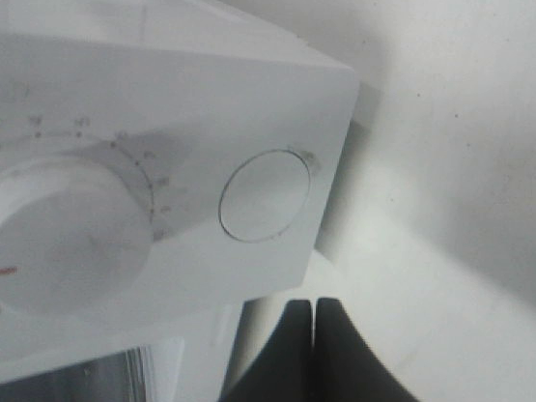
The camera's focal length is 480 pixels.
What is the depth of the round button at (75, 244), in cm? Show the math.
True span ≈ 3.7 cm
Edges: (75, 157), (75, 309)
Span in pixels = 309 - 157 = 152 px
Depth = focal length * true span / span in pixels = 480 * 3.7 / 152 = 11.7 cm
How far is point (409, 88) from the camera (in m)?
0.168
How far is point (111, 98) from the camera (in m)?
0.115
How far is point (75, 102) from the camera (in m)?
0.111
